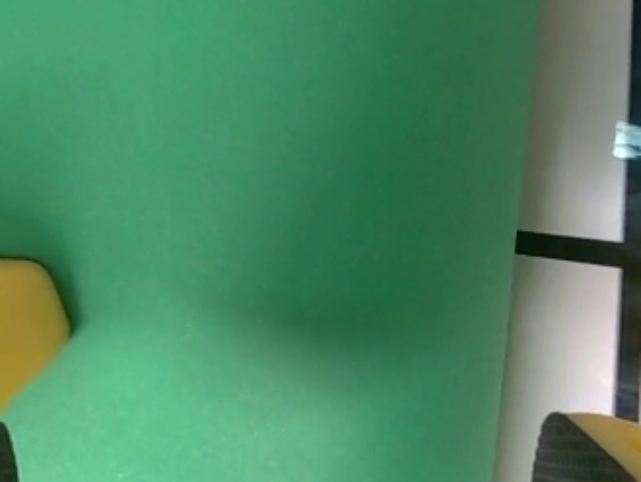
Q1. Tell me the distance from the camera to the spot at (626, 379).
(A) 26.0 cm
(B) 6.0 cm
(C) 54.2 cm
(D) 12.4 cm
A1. D

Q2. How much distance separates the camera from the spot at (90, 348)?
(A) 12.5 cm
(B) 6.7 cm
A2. A

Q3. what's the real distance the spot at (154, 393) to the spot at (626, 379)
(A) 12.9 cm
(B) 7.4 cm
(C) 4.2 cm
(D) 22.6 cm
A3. B

